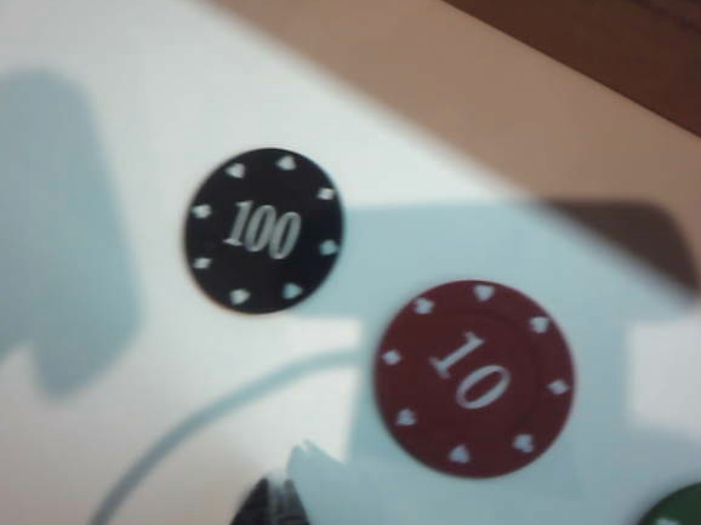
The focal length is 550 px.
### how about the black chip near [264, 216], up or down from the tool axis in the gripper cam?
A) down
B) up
B) up

